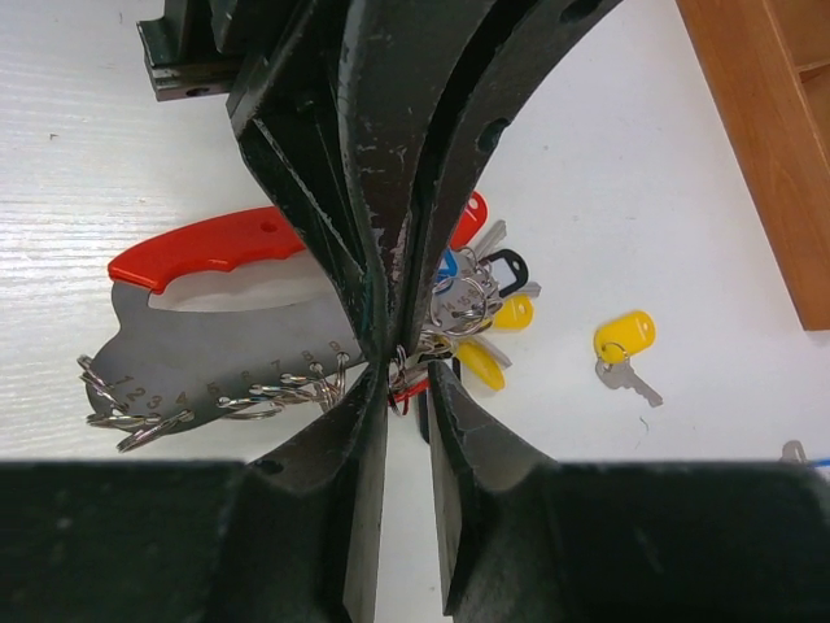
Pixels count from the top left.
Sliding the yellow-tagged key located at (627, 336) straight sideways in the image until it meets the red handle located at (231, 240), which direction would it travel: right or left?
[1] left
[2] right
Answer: [1]
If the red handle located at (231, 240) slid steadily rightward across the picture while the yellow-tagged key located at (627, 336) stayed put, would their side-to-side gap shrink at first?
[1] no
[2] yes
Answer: [2]
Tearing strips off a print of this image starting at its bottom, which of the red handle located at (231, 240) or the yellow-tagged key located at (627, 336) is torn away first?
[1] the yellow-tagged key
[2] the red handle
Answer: [1]
